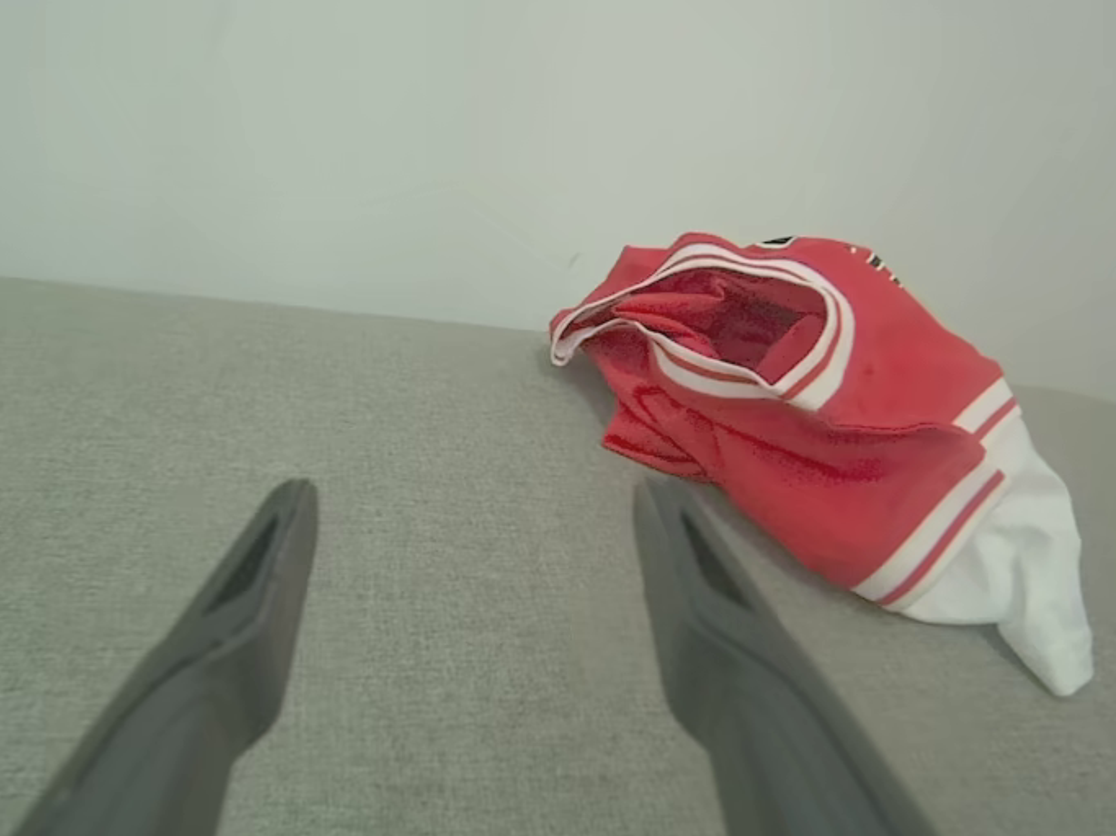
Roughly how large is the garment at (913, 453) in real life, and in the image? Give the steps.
Real size ≈ 23.8 cm
Opposite edges: (611, 273), (1079, 553)
Size in the image = √((1079 - 611)² + (553 - 273)²) = 545 px
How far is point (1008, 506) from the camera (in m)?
0.298
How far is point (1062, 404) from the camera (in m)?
0.568
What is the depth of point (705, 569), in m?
0.093
